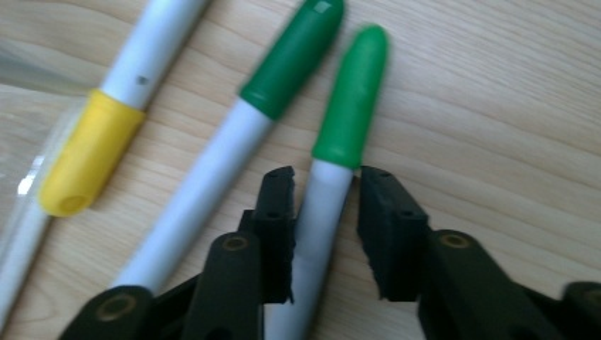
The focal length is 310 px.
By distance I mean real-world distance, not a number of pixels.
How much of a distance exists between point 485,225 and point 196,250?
0.350 ft

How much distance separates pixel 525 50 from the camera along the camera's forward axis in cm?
10.9

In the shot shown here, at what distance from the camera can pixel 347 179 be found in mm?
101

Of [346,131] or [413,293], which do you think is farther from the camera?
[346,131]

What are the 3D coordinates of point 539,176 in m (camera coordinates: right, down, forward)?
(0.085, 0.002, 0.109)

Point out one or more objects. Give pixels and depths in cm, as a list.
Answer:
- yellow-capped marker (85,160): 10.6 cm

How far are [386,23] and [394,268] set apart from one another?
3.42 inches

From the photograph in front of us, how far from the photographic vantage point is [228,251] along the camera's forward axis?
65 millimetres

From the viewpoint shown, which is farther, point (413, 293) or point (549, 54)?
point (549, 54)

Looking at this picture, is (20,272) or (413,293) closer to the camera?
(413,293)

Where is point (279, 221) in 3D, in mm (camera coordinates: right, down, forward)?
(-4, 12, 69)

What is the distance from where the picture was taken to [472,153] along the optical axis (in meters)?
0.110

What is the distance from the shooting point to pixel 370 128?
11.2cm

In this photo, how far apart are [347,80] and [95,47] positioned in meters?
0.099

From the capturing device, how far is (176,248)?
0.106 m

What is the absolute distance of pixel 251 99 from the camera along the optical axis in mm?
101

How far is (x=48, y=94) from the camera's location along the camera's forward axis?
12.0 cm

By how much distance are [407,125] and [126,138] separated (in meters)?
0.103
